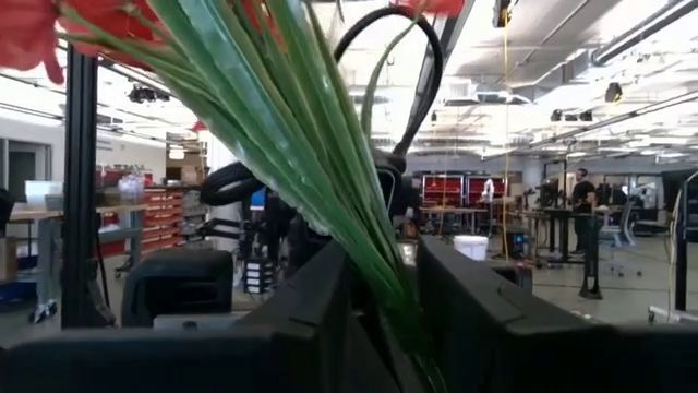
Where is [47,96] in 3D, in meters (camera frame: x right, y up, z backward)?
(-3.364, 1.129, -3.889)

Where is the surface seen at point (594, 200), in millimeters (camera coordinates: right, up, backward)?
(3128, -30, -4442)

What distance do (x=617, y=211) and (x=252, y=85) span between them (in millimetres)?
5510

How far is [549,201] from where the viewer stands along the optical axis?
451.5 cm

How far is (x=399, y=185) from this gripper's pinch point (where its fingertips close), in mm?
71

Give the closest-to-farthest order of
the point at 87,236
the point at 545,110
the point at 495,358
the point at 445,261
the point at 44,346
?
the point at 44,346 < the point at 495,358 < the point at 445,261 < the point at 87,236 < the point at 545,110

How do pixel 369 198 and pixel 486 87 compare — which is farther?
pixel 486 87

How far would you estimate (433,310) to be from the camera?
9.3 cm

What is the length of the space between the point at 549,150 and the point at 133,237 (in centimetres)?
502.5

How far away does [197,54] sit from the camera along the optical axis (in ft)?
0.29

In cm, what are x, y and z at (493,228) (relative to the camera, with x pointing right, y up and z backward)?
(184.9, -39.3, -449.6)

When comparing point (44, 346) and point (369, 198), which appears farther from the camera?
point (369, 198)

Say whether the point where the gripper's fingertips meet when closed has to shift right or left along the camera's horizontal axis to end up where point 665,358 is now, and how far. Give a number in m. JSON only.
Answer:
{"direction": "right", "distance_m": 0.020}

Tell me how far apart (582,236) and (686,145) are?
1.76 meters

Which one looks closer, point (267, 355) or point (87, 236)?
point (267, 355)

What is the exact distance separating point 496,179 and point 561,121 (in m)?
1.10

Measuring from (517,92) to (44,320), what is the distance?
5260 mm

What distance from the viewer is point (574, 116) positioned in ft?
14.73

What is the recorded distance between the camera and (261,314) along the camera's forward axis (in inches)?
2.44

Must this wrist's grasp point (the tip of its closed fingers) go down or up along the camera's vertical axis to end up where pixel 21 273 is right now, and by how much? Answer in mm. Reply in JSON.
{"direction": "down", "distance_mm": 635}

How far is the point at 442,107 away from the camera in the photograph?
4.52 m

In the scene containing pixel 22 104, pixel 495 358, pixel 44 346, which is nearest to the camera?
pixel 44 346

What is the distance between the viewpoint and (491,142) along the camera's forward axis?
4.51 meters

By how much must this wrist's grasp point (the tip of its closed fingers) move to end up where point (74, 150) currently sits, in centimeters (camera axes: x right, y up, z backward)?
(-44.9, 9.5, -44.8)

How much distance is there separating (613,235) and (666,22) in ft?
8.92

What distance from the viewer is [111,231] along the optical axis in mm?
3484

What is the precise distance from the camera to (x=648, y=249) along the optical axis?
4.32 metres
